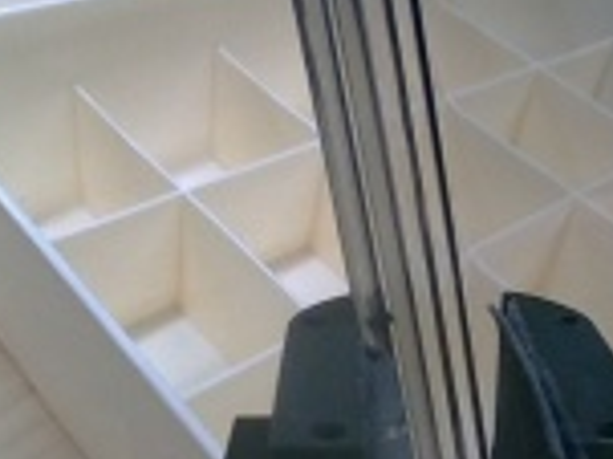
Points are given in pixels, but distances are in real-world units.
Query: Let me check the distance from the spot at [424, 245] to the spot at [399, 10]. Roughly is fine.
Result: 0.02 meters
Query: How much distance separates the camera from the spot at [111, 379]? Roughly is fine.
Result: 0.20 meters
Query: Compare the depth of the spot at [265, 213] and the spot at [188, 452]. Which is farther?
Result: the spot at [265, 213]
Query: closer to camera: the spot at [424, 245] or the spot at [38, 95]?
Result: the spot at [424, 245]
